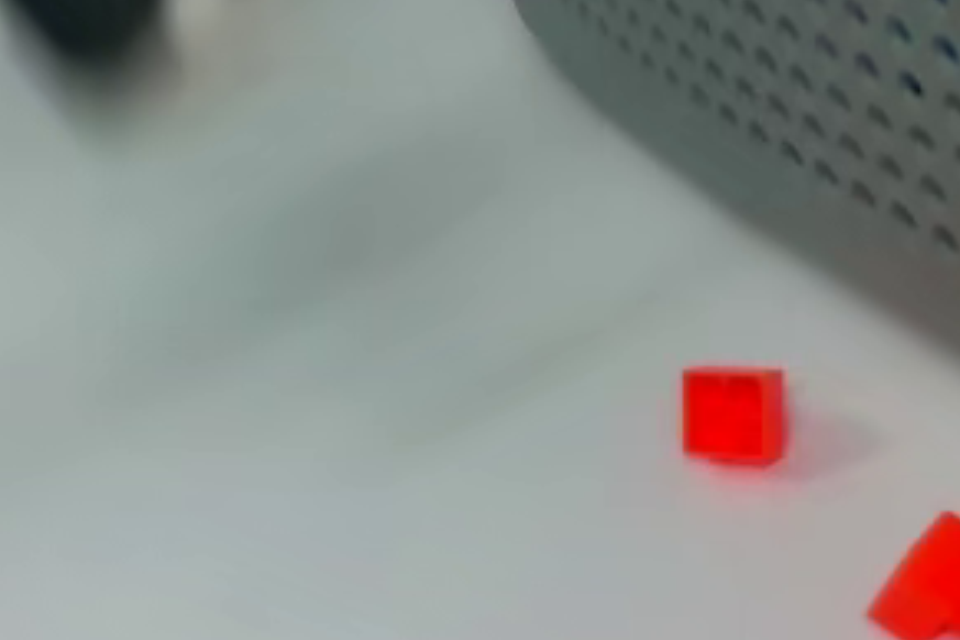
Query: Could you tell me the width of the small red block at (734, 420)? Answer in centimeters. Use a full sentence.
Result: Edge to edge, the small red block at (734, 420) spans 1.8 cm.
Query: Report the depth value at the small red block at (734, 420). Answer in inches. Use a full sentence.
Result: In camera coordinates, the small red block at (734, 420) has a depth of 14.3 in.
